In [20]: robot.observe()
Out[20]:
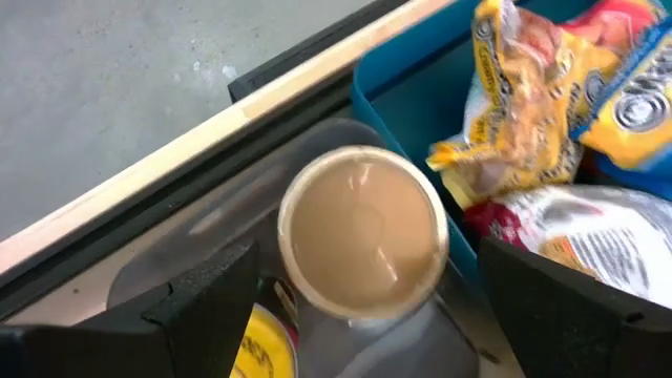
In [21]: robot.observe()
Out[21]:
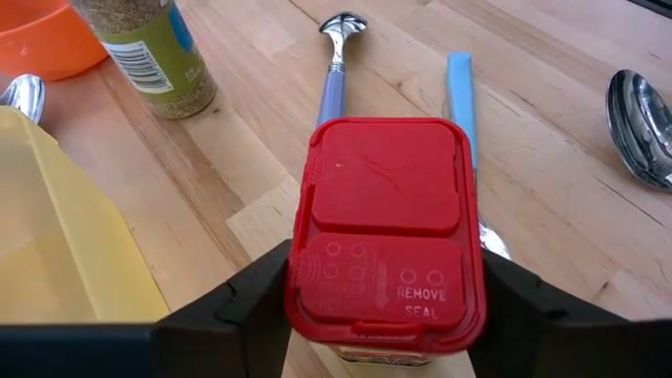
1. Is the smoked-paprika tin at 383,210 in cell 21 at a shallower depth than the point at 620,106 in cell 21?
Yes
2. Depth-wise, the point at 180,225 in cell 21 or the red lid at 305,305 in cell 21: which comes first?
red lid at 305,305 in cell 21
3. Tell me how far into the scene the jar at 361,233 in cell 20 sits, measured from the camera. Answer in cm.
11.4
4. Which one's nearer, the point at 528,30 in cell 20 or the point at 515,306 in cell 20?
point at 515,306 in cell 20
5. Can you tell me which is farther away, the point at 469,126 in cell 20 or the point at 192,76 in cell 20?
point at 192,76 in cell 20
